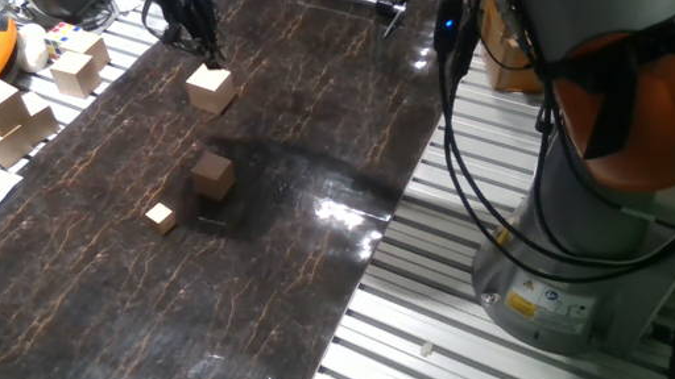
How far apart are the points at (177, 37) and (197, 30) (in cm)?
4.7
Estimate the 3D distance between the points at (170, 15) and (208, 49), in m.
0.081
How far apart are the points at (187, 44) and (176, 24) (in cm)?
2.8
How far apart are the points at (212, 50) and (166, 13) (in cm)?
9.0
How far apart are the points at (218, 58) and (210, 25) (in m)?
0.051
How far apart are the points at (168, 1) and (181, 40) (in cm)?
4.7
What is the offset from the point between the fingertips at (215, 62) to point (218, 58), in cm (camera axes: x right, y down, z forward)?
0.4, -0.5, -0.1
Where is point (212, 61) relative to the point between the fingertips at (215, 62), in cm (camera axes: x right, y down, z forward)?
-0.1, 0.2, -1.9
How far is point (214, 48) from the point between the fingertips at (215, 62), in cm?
2.2
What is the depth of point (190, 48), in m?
0.768
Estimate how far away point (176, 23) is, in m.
0.752
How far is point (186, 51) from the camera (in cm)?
79.3
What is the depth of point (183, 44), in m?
0.754
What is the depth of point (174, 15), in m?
0.741
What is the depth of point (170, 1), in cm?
73.2
